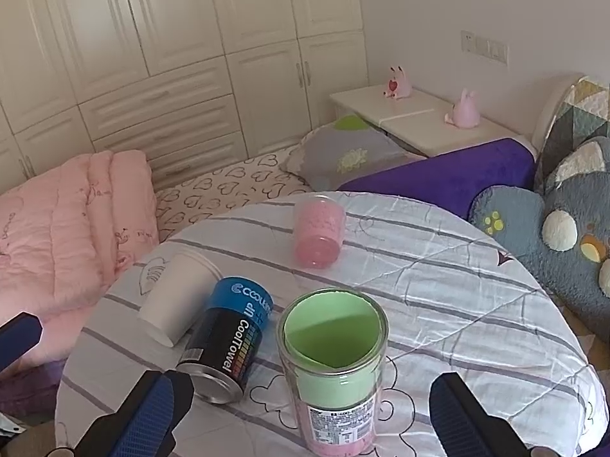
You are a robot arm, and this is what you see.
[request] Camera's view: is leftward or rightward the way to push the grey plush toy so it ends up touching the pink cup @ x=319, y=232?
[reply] Leftward
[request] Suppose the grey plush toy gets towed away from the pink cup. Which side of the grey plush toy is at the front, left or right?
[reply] Right
